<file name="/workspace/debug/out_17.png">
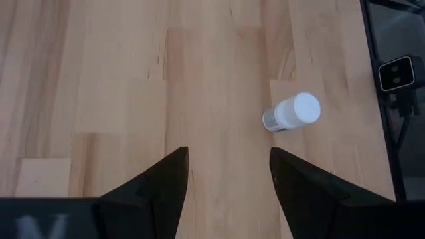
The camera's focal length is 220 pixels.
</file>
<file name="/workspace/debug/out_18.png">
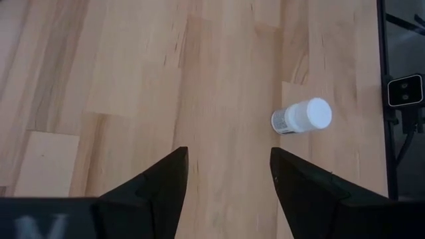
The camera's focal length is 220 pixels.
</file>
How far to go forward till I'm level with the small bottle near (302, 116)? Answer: About 0.123 m.
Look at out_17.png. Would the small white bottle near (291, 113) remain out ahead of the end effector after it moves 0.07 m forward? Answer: Yes
